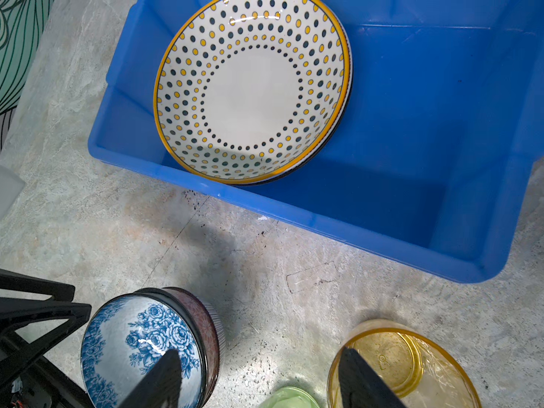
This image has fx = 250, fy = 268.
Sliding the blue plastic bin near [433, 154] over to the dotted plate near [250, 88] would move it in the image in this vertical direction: up.
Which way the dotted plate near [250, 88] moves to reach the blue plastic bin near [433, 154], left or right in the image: right.
